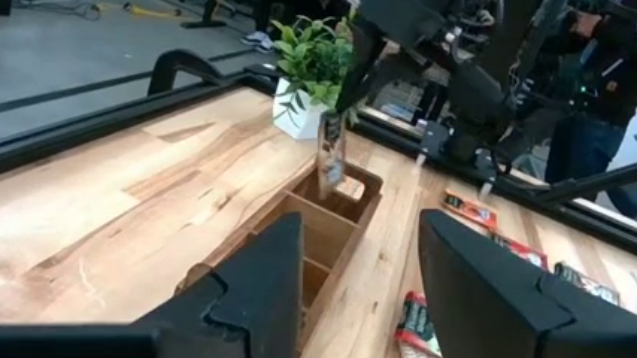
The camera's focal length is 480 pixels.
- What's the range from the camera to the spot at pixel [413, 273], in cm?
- Roughly 46.2 cm.
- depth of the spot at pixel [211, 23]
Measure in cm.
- Estimated at 438.0 cm.
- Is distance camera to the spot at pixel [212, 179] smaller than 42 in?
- Yes.
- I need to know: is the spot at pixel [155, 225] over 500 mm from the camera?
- No.
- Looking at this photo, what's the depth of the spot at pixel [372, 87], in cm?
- That's 39.8 cm.
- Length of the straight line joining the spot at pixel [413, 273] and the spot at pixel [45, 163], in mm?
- I'd say 343 mm.
